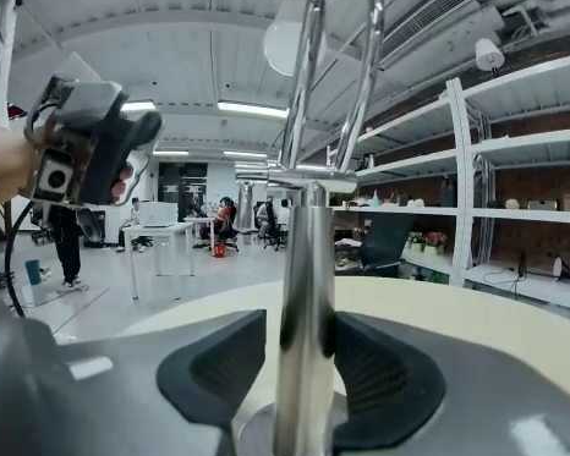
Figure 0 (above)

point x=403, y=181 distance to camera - 1.97 m
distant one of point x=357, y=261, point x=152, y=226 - Point x=357, y=261
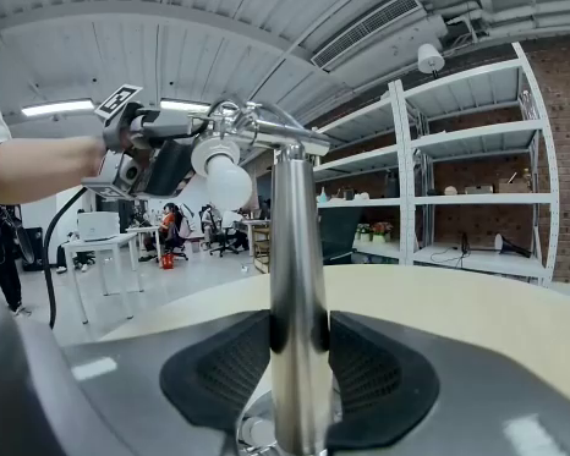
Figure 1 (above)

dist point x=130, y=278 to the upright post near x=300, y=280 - 3.45 m
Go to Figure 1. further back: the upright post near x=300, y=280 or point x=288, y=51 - Point x=288, y=51
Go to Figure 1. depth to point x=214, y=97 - 2.47 m
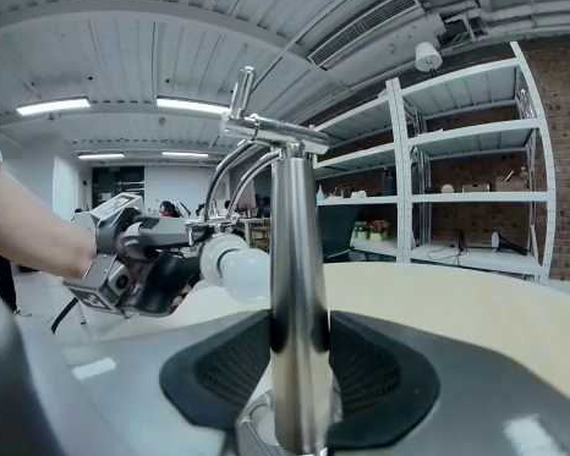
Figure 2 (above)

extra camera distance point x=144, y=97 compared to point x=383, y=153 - 0.84 m
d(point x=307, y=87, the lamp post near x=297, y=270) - 3.16 m
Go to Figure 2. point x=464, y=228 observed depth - 1.18 m
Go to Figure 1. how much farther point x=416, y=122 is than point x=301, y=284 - 1.29 m
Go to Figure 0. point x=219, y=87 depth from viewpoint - 2.31 m
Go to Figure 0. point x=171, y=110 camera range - 2.70 m
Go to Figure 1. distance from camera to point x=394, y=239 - 1.70 m
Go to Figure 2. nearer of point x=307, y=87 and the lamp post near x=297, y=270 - The lamp post near x=297, y=270
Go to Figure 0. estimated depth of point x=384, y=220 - 1.42 m
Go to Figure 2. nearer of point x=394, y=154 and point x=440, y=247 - Point x=440, y=247
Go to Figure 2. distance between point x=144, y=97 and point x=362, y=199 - 3.44 m
